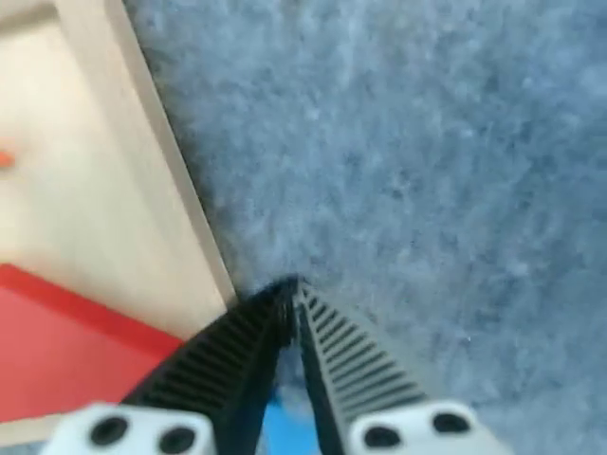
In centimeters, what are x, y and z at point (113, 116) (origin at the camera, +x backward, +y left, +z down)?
(-9.6, 4.2, -2.5)

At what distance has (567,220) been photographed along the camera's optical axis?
4.03 inches

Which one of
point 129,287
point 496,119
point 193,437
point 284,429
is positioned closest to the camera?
point 193,437

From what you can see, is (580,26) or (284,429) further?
(284,429)

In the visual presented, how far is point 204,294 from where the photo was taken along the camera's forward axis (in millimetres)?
115

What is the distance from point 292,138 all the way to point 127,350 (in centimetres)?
7.3

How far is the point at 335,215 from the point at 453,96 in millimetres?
37

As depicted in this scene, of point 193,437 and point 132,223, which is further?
point 132,223

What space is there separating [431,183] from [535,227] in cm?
2.8

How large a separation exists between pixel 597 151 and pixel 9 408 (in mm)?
177

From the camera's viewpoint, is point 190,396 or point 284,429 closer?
point 190,396

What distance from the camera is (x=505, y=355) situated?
12.1 centimetres

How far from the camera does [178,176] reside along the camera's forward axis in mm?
101

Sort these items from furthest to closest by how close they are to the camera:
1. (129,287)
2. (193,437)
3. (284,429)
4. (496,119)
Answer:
(284,429) → (129,287) → (496,119) → (193,437)

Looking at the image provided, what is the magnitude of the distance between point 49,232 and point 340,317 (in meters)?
0.08

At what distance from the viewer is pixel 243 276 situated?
0.12 m

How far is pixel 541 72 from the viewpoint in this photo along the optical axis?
89 mm

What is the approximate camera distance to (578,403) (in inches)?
5.03

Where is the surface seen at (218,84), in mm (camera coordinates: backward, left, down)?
(-94, 18, -31)

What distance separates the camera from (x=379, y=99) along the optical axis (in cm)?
9.2

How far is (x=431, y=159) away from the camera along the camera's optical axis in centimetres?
9.8

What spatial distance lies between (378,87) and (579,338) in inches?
3.49

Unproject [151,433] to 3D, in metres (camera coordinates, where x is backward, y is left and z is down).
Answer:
(-0.071, 0.025, 0.034)
